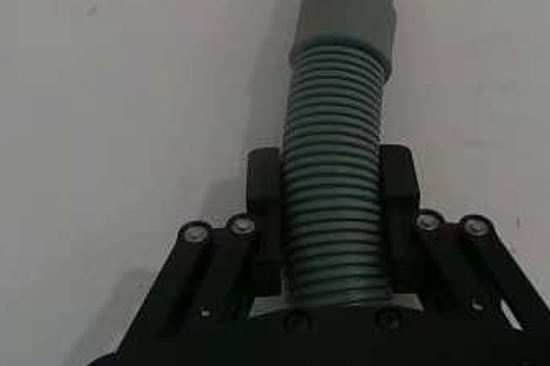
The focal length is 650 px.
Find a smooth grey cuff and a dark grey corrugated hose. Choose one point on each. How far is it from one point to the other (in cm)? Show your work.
Smooth grey cuff: pixel (348, 7), depth ~ 15.9 cm
Dark grey corrugated hose: pixel (334, 132), depth ~ 14.7 cm
Gap across the image ~ 3.0 cm
Depth gap = 15.9 - 14.7 = 1.2 cm
Total distance = sqrt(gap across the image**2 + depth gap**2) = sqrt(3.0**2 + 1.2**2) = 3.2 cm
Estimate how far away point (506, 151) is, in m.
0.149
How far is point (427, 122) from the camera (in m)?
0.152
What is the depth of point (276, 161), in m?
0.149
